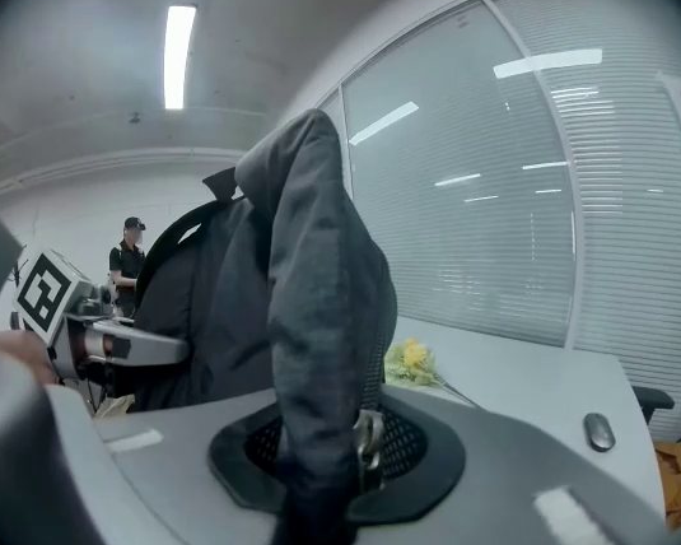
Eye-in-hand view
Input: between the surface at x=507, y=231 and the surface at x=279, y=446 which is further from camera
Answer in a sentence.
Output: Of the surface at x=507, y=231 and the surface at x=279, y=446, the camera is farther from the surface at x=507, y=231.
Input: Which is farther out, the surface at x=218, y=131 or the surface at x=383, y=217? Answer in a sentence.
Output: Comparing how far the surface at x=218, y=131 and the surface at x=383, y=217 are from the camera, the farther is the surface at x=218, y=131.
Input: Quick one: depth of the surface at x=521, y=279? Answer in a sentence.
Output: The distance between the lens and the surface at x=521, y=279 is 559 mm.
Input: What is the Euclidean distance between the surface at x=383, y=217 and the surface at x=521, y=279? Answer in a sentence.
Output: distance from the surface at x=383, y=217 to the surface at x=521, y=279 is roughly 728 mm
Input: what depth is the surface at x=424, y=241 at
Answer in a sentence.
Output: By my estimate, the surface at x=424, y=241 is 875 mm from the camera.
